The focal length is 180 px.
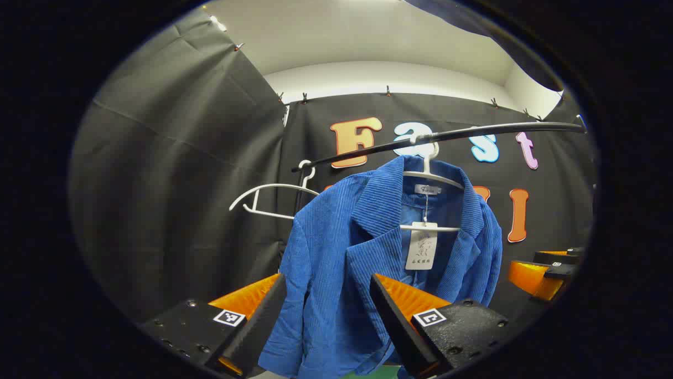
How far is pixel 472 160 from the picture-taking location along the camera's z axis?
647mm

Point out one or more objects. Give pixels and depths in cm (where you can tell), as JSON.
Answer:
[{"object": "blue jacket", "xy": [354, 267], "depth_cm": 19.5}, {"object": "pale ceiling", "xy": [331, 29]}, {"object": "white paper tag", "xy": [421, 246], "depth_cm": 24.3}, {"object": "white wall", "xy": [387, 78]}, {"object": "dark rail", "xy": [436, 137], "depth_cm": 26.6}, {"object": "white hanger", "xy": [429, 175]}]

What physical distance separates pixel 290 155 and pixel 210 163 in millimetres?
480

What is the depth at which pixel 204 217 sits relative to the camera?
48.3 cm

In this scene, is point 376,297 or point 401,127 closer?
point 376,297

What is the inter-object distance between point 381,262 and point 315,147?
81.5 centimetres

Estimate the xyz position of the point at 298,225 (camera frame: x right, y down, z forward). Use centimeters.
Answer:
(-4.9, 5.2, 21.9)

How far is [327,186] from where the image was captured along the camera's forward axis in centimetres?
83.2

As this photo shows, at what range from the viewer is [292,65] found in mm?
1716

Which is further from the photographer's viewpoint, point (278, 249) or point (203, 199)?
point (278, 249)

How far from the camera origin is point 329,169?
33.46 inches

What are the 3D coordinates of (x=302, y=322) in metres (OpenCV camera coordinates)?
(-0.046, 0.211, 0.178)

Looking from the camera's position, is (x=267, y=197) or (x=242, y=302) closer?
(x=242, y=302)

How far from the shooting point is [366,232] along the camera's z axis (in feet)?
0.721

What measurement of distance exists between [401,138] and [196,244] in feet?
3.258

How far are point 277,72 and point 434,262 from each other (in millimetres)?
2563

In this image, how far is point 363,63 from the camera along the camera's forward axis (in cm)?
160.2

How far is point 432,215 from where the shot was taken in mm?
258
